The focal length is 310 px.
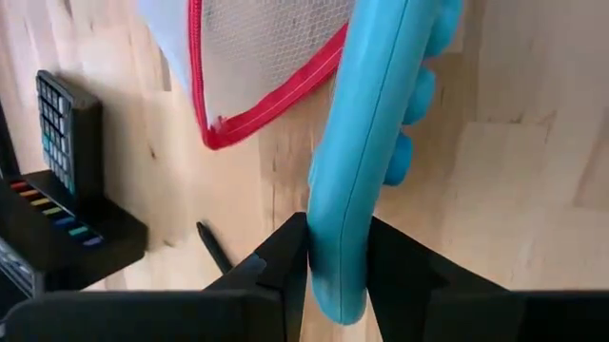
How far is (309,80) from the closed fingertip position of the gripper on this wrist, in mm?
107

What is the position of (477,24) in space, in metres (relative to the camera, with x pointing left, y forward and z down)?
(-0.082, 0.147, -0.073)

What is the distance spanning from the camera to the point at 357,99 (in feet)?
0.249

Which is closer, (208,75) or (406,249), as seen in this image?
(406,249)

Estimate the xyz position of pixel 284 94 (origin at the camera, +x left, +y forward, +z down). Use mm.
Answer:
(13, 189, -49)

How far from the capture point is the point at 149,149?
292 millimetres

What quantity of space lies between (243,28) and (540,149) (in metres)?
0.191

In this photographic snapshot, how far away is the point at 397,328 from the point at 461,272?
0.022 meters

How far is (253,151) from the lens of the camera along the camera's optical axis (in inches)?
9.20

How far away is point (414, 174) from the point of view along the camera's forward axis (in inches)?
7.08

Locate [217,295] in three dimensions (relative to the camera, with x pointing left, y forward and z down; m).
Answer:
(0.010, 0.034, 0.014)

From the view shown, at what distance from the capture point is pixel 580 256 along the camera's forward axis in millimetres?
151

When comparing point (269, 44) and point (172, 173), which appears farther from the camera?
point (172, 173)

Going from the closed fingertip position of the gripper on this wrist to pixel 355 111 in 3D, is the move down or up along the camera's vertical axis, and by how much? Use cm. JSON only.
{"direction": "up", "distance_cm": 3.5}

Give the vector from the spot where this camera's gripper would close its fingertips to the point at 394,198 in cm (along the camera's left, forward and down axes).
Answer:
(-4.4, 8.0, -0.4)

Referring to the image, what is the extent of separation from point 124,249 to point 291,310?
0.302 m

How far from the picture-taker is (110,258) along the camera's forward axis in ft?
0.972

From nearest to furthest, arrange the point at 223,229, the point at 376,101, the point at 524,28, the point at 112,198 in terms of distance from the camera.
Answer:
the point at 376,101, the point at 524,28, the point at 223,229, the point at 112,198

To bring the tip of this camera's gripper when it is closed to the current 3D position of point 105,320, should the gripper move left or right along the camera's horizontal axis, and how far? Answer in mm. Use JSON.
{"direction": "left", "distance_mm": 33}

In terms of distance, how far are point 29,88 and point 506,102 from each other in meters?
0.497

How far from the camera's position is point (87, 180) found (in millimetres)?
321

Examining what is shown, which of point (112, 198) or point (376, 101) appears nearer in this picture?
point (376, 101)

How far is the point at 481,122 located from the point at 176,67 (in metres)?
0.221

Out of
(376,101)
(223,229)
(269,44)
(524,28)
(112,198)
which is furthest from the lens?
(112,198)

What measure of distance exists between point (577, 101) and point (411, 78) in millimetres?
114

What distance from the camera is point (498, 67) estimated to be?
14.8 centimetres

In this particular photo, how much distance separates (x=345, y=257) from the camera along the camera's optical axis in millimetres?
88
